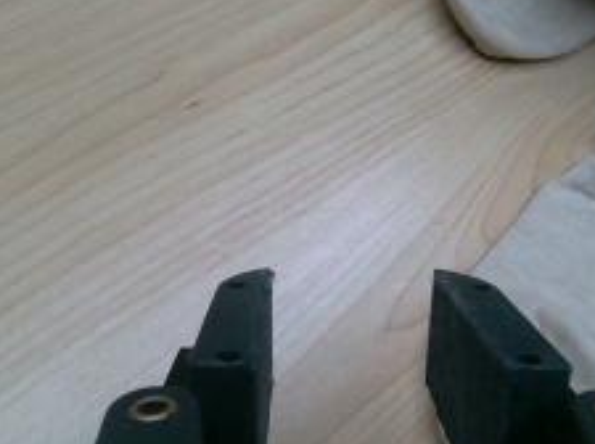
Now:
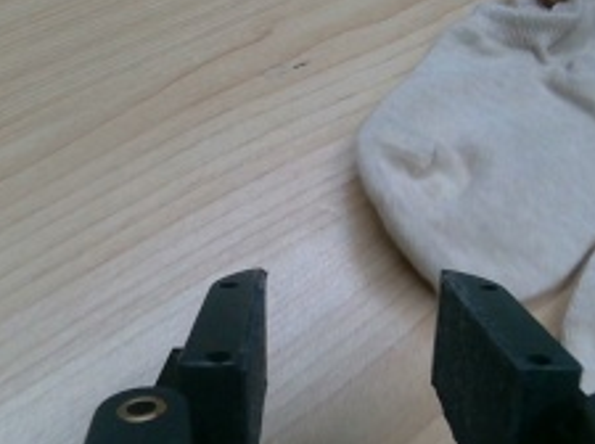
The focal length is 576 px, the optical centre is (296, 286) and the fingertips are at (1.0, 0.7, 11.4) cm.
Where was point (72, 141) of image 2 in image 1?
out of view
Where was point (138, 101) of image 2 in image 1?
[31, 152]
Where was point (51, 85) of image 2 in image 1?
out of view
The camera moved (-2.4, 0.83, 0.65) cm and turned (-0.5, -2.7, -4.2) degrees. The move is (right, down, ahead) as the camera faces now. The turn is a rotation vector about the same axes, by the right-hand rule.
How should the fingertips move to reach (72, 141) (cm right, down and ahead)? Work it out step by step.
Same point in image 1: out of view, so can't triangulate
Depth ≈ 17.6 cm
Right of the camera = (x - centre x) × depth / focal length = (72 - 296) × 17.6 / 576 = -6.8 cm
Down from the camera = (y - centre y) × depth / focal length = (141 - 286) × 17.6 / 576 = -4.4 cm
From the fingertips = (right, down, depth) - fingertips = (-6.8, -4.4, 17.6) - (1.0, 0.7, 11.4) = (-7.8, -5.1, 6.2) cm
Is that point where the fingertips would close? no
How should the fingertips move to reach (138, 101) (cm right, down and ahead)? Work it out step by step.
Same point in image 1: (31, 152)
Lens distortion: small
Without the rotation = (31, 152) rotated by (0.5, 2.7, 4.2) degrees = (73, 132)
Shift in x = 73 - 138 = -65 px
Pixels from centre = 73 - 296 = -223 px
Depth = (focal length × move right - pixels from centre × move ahead) / shift = (576 × (-2.4) - (-223) × 0.65) / (-65) = (-1382.4 - (-144.95)) / (-65) = -1237.45 / (-65) = 19.0 cm
Right of the camera = (x - centre x) × depth / focal length = (138 - 296) × 19.0 / 576 = -5.2 cm
Down from the camera = (y - centre y) × depth / focal length = (101 - 286) × 19.0 / 576 = -6.1 cm
From the fingertips = (right, down, depth) - fingertips = (-5.2, -6.1, 19.0) - (1.0, 0.7, 11.4) = (-6.2, -6.8, 7.6) cm
Is that point where the fingertips would close? no
